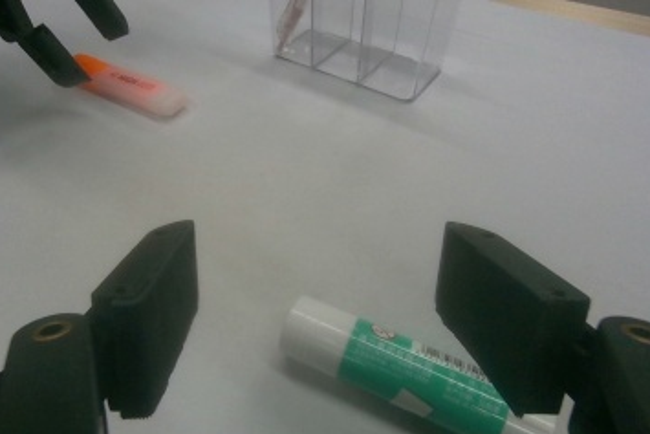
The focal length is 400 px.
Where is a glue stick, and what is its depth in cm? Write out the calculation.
Location: (431, 383)
Opposite edges: (406, 409), (431, 348)
Size in the image = sqrt((431 - 406)^2 + (409 - 348)^2) = 66 px
Actual size ≈ 2.3 cm
Distance = focal length * actual size / size in the image = 400 * 2.3 / 66 = 13.9 cm
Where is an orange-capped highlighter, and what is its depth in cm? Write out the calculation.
Location: (123, 86)
Opposite edges: (122, 103), (133, 72)
Size in the image = sqrt((133 - 122)^2 + (103 - 72)^2) = 33 px
Actual size ≈ 2.5 cm
Distance = focal length * actual size / size in the image = 400 * 2.5 / 33 = 30.3 cm
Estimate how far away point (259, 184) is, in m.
0.240
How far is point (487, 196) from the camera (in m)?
0.225
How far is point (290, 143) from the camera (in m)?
0.262
